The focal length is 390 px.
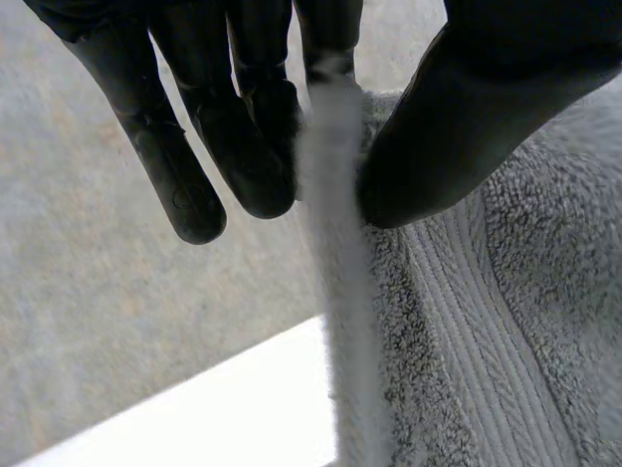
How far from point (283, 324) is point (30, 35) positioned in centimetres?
59.1

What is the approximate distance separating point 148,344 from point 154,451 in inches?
7.45

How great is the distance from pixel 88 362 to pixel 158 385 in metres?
0.11

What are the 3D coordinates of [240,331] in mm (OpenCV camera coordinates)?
(-122, 168, 674)

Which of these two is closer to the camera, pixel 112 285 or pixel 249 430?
pixel 249 430

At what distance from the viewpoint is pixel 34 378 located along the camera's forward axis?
0.55m

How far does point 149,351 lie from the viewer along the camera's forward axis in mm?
611

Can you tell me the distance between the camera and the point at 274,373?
1.821 feet

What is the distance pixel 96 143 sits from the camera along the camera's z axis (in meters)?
0.59

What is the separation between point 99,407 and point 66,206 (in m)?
0.30

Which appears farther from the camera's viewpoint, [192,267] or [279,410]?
[192,267]

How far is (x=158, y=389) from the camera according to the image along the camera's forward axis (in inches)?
24.07

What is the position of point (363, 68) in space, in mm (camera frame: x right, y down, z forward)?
(110, -345, 814)

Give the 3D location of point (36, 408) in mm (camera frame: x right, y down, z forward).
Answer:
(-385, 246, 545)

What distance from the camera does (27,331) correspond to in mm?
546

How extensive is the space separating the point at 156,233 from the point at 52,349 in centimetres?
21.8

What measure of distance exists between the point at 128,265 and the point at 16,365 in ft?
0.64

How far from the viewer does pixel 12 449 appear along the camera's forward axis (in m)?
0.53

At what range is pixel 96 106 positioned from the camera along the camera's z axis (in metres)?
0.60

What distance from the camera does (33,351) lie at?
54.8 centimetres
